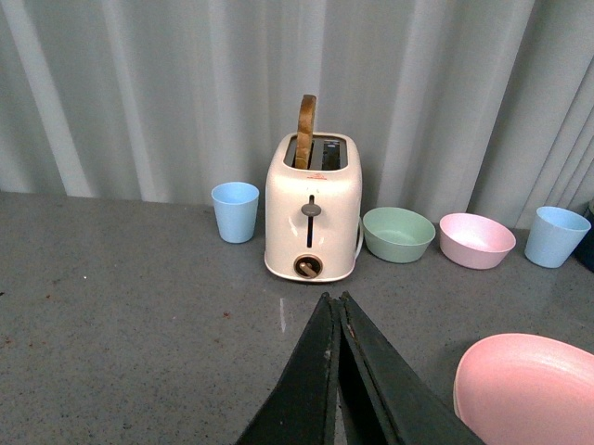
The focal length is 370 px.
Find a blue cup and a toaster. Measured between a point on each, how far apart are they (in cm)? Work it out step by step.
Blue cup: at (229, 206), depth ≈ 59.3 cm
Toaster: at (314, 234), depth ≈ 48.9 cm
Difference across the image ≈ 13.7 cm
Depth difference = 59.3 − 48.9 = 10.4 cm
Distance = √(difference across the image² + depth difference²) = √(13.7² + 10.4²) = 17.2 cm
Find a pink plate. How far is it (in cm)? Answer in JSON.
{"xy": [522, 385], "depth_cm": 40.7}
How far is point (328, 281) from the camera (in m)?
0.533
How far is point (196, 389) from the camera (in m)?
0.395
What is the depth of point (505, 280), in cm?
58.1
